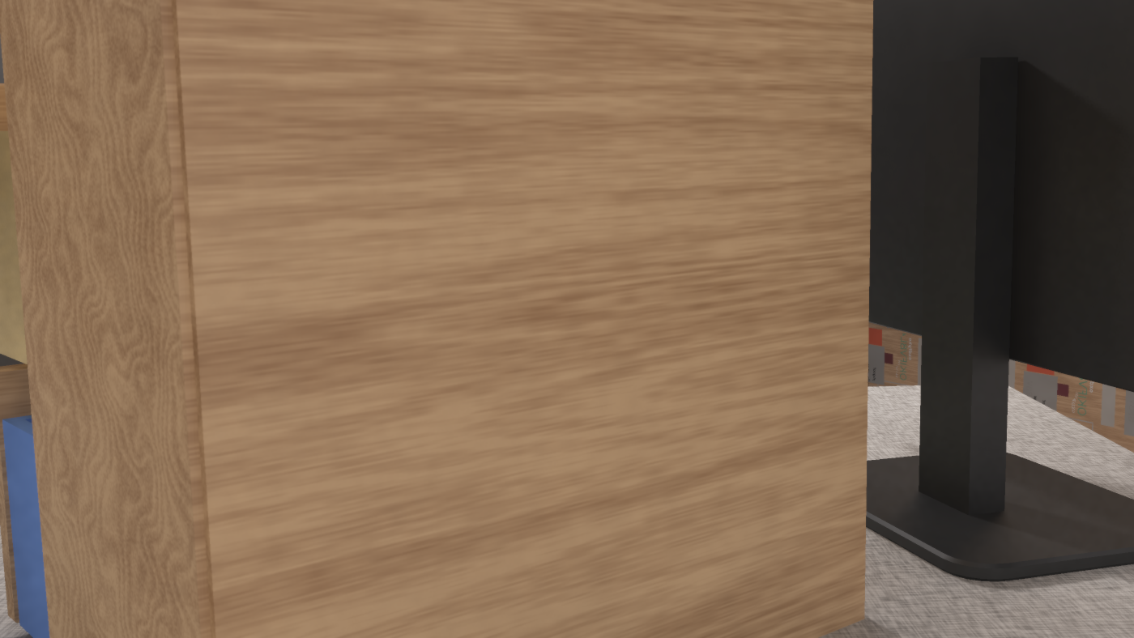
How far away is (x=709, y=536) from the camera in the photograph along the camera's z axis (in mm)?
551

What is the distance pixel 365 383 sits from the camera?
43.4 centimetres

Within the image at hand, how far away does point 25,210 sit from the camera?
0.505 meters

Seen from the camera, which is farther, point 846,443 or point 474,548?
point 846,443

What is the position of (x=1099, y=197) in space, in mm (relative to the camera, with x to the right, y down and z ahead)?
(283, -64, 673)

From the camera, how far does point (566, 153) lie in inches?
18.89

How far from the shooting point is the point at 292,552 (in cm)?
42.2

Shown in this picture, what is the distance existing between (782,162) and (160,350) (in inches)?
11.10

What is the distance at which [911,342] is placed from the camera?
4.234 meters

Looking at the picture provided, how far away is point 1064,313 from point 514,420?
1.237 feet

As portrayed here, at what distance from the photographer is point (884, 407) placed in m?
1.107

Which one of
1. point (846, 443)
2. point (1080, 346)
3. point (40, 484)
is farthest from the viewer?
point (1080, 346)

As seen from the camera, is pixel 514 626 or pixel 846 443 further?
pixel 846 443

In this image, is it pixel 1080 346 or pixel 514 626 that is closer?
pixel 514 626

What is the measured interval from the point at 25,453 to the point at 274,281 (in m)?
0.247

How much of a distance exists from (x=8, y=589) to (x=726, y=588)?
1.158ft

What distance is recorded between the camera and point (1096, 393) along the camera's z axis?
3.659m

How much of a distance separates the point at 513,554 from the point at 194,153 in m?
0.193

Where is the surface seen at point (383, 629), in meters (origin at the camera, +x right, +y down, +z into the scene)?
(-0.065, 0.110, 0.448)

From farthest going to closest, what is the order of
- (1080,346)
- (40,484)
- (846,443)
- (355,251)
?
(1080,346) > (846,443) > (40,484) > (355,251)

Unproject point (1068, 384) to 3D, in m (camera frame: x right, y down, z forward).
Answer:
(1.479, 0.192, 3.734)

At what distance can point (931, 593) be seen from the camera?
66.1cm

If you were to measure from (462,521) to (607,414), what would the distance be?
0.252ft
